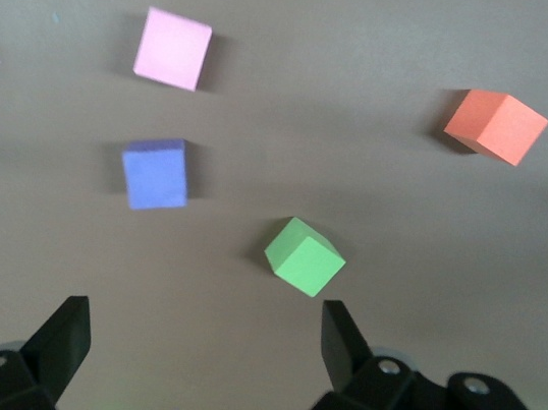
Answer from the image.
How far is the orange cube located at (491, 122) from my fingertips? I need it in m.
0.416 metres.
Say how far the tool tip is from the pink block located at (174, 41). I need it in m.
0.285 metres.
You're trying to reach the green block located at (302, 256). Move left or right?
Right.
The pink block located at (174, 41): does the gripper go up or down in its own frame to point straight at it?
Up.
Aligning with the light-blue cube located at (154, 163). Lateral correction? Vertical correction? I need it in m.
Left 0.069 metres; up 0.048 metres.
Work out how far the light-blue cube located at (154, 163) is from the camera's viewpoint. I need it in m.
0.402 metres.
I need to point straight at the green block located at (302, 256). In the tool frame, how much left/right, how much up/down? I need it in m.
Right 0.090 metres; down 0.061 metres.
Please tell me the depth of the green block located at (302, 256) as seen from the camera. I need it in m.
0.449 metres.
